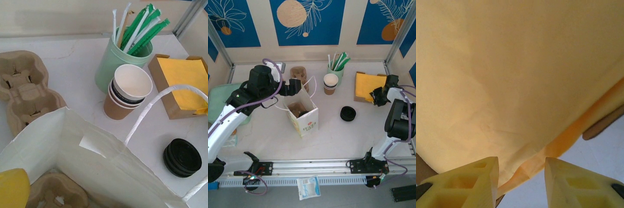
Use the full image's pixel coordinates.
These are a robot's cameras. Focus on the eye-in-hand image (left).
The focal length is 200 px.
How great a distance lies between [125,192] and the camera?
276 mm

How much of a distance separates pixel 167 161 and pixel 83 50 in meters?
0.40

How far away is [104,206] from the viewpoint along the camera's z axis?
368 mm

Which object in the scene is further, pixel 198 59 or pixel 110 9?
pixel 198 59

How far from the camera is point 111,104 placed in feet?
1.50

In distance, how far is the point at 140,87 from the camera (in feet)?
1.39

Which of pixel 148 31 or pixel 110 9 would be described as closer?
pixel 148 31

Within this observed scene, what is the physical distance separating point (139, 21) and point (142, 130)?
10.76 inches

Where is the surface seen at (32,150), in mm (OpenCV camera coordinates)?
(-71, 46, 204)

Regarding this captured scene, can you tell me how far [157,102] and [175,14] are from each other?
0.42 metres

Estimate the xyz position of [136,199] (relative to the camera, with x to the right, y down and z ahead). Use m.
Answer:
(0.045, 0.130, 0.267)

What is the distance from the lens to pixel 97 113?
20.18 inches

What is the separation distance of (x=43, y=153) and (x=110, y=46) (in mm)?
291

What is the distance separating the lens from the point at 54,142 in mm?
261

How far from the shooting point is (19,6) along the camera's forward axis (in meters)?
0.52

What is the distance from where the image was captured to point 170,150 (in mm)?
458

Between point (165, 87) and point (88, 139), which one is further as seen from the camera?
point (165, 87)
